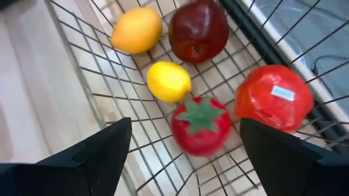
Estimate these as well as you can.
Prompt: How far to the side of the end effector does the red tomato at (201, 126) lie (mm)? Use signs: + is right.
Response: +18

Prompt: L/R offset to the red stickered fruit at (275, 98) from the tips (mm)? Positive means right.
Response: +92

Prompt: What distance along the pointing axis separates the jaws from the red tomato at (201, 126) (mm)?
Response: 69

